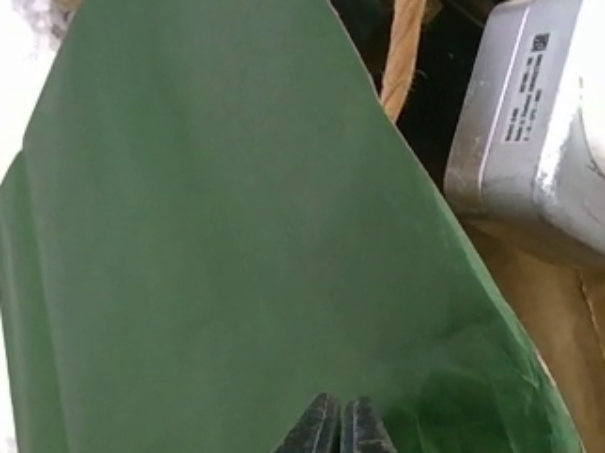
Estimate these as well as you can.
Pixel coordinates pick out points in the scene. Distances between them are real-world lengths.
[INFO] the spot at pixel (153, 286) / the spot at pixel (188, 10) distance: 7 centimetres
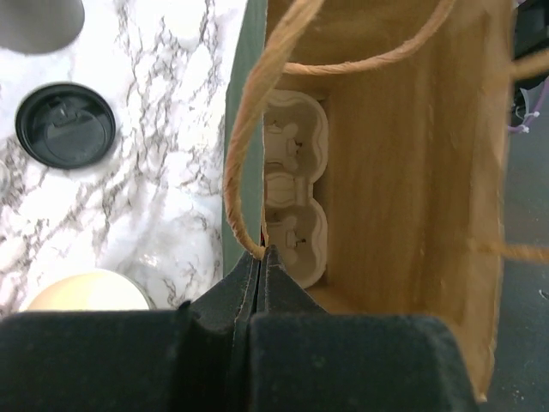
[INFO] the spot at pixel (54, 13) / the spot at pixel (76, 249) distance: 24 centimetres
